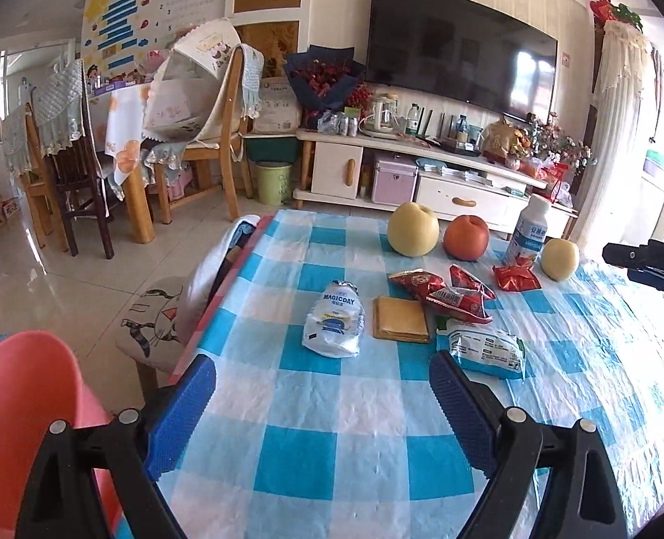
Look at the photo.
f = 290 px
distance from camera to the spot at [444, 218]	1.486 m.
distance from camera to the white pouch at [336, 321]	0.275 m.
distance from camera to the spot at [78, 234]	1.254 m.
